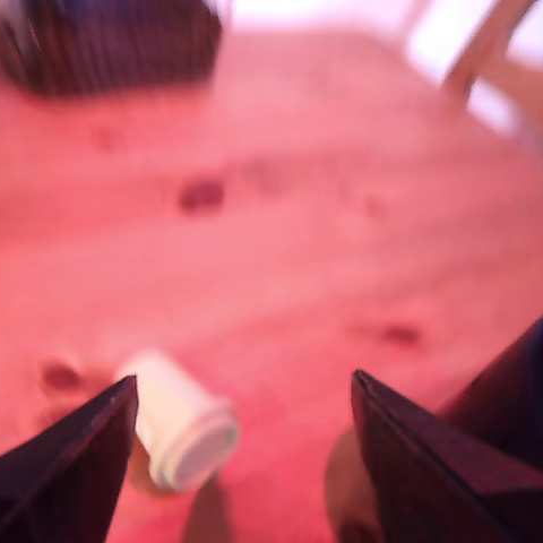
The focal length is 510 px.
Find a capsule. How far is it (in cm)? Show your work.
Pixel: (179, 423)
Opposite edges: (159, 350), (206, 482)
Size in pixels = √((206 − 159)² + (482 − 350)²) = 140 px
True size ≈ 4.7 cm
Distance = focal length × true size ÷ size in pixels = 510 × 4.7 ÷ 140 = 17.1 cm
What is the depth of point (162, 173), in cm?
28.4
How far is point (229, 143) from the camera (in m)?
0.316
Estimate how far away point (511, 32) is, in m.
0.507
